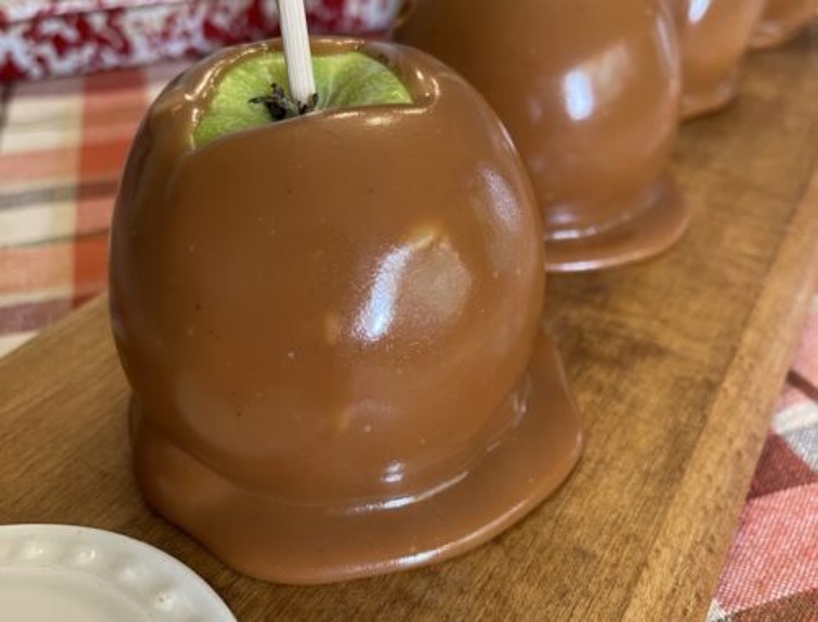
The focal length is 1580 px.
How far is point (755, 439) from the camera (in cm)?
31.7
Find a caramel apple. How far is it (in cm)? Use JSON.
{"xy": [332, 320], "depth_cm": 26.9}
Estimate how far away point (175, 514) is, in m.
0.29
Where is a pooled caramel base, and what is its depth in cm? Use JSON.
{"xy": [373, 524], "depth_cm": 29.2}
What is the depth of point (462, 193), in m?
0.28
